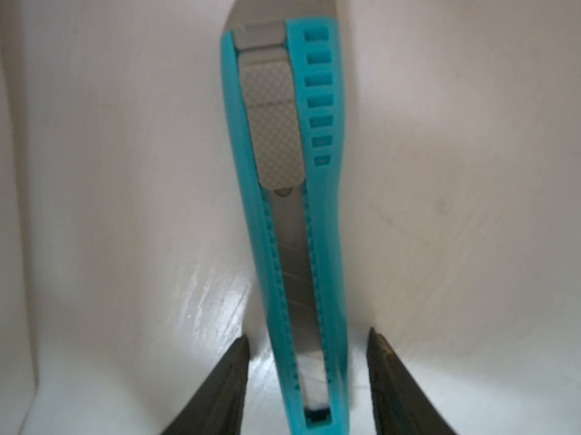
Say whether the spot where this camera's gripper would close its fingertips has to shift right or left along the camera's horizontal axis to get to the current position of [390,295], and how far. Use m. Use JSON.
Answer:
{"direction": "right", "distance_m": 0.034}

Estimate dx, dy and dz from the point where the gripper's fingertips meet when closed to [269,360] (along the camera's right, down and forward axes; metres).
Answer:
(-0.014, 0.006, 0.006)

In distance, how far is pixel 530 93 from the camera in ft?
0.248

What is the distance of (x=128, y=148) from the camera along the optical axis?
8.3 centimetres

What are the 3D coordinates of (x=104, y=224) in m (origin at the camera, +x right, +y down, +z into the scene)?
(-0.065, 0.002, 0.089)

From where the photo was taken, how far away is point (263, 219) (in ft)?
0.239

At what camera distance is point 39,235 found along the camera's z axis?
91 millimetres

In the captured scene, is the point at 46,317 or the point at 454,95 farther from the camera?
the point at 46,317

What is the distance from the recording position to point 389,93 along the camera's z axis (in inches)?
3.06

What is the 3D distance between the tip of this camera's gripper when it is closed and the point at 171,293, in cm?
5.6

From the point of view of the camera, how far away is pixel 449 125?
7.9cm

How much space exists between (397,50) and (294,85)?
0.038 metres

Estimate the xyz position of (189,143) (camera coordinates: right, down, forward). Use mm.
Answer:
(-34, -23, 83)

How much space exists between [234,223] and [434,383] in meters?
0.104

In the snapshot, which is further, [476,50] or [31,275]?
[31,275]

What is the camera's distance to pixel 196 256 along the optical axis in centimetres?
9.3

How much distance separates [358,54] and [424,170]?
0.138 feet

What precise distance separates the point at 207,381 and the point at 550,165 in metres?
0.130

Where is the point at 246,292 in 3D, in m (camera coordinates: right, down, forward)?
(-0.017, 0.027, 0.097)

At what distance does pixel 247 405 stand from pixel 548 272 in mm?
131

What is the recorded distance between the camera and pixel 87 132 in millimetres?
83

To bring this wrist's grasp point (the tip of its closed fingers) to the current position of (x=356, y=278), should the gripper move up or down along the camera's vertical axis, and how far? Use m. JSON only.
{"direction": "up", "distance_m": 0.027}

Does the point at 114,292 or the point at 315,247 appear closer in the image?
the point at 315,247

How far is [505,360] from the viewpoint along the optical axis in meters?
0.098

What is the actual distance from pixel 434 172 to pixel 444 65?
32mm
